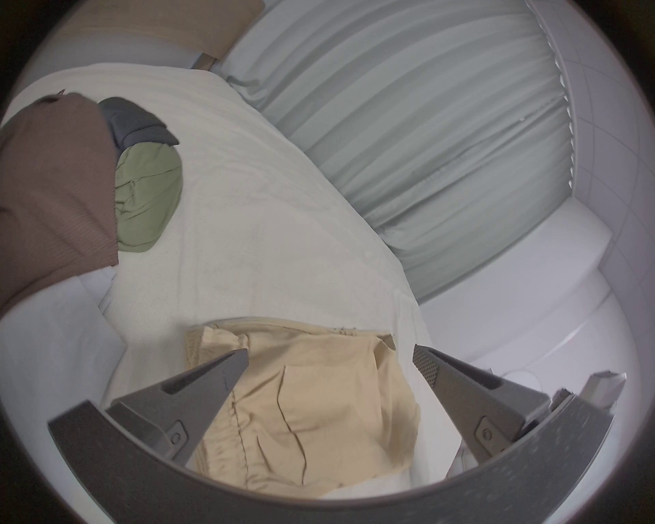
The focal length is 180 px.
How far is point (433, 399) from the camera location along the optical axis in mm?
483

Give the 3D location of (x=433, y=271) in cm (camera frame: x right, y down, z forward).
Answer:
(110.1, 9.1, 167.5)

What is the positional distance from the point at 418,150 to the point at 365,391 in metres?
1.28

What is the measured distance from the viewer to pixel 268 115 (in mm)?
788

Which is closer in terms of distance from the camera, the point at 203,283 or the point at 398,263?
the point at 203,283

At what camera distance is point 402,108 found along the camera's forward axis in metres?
0.77

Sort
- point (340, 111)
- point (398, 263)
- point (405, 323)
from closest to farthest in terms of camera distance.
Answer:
point (405, 323), point (340, 111), point (398, 263)

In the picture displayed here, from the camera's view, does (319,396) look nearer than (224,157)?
Yes

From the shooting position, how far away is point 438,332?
5.831 feet

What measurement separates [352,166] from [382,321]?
3.137ft

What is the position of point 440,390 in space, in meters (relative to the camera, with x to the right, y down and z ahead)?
(0.054, 0.061, 0.064)

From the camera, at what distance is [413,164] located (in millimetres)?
1024

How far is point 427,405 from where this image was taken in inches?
16.90

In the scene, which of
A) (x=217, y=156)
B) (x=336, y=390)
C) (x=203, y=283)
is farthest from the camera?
(x=217, y=156)

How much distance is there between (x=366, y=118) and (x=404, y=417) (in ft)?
4.18

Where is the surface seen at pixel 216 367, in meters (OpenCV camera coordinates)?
(-0.049, 0.046, 0.063)

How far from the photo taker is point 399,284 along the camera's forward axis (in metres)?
1.01

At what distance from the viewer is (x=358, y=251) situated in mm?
676

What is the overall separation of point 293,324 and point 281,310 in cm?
2.5

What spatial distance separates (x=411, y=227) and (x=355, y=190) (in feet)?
1.82

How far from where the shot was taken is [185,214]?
188 millimetres

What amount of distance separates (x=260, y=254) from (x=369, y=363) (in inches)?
10.03

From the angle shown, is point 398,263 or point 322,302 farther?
point 398,263
